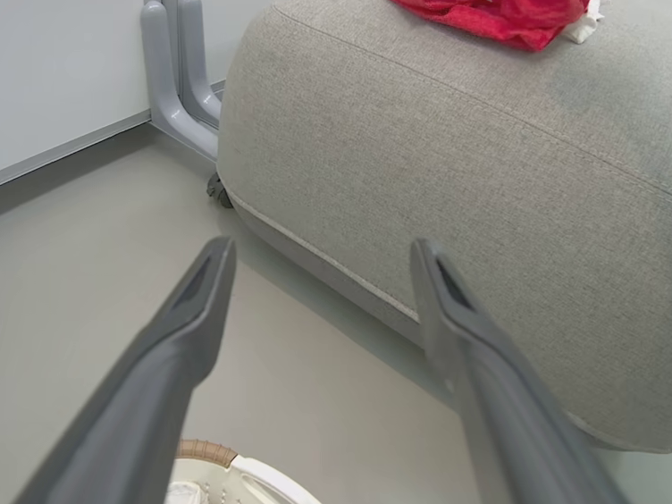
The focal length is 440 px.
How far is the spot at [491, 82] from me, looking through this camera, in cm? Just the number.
34.1

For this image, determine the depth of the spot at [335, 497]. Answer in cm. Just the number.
43.1

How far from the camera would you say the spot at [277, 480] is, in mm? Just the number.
278

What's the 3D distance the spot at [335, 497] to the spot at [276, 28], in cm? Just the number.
45.4

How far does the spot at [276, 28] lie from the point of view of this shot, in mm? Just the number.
397

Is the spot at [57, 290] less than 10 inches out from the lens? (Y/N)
N

